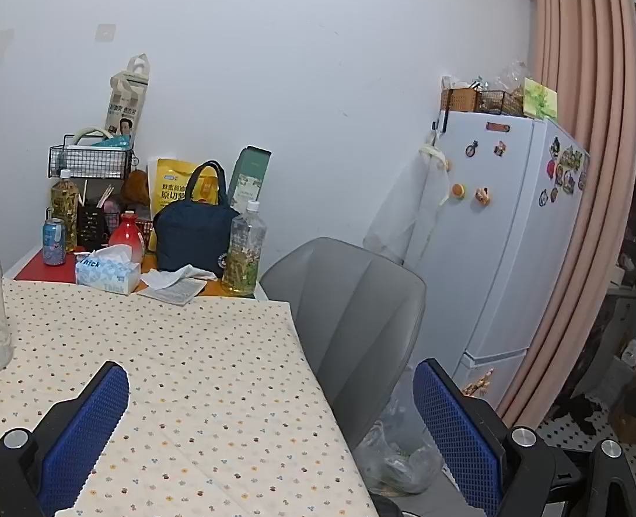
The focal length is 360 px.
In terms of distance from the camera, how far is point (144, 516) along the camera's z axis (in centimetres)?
27.8

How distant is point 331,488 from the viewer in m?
0.394

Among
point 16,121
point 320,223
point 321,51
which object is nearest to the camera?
point 16,121

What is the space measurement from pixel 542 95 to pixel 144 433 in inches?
59.59

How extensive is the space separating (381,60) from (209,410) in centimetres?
132.8

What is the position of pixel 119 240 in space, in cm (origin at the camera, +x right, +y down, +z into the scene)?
(-49.1, -4.6, 79.5)

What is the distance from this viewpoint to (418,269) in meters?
1.468

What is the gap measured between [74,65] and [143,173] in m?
0.467

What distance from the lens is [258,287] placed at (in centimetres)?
96.7

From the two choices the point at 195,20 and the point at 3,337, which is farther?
the point at 195,20

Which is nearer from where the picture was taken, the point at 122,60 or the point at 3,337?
the point at 3,337

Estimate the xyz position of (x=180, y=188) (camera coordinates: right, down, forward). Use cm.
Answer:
(-39.6, -20.7, 97.4)

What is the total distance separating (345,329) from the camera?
928 mm

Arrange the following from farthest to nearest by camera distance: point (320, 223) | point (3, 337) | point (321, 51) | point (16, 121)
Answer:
point (320, 223) > point (321, 51) > point (16, 121) > point (3, 337)

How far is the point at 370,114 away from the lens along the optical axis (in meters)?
1.302

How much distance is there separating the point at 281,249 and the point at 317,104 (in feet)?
1.831

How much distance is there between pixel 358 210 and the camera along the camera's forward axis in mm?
1425

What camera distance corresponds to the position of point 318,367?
95.6 cm

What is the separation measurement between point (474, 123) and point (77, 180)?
1390mm

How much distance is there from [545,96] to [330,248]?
101.3cm

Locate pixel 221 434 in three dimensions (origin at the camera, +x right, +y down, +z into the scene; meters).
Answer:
(-0.126, 0.242, 0.437)

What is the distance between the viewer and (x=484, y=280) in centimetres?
116.2

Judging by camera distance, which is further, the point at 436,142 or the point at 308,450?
the point at 436,142
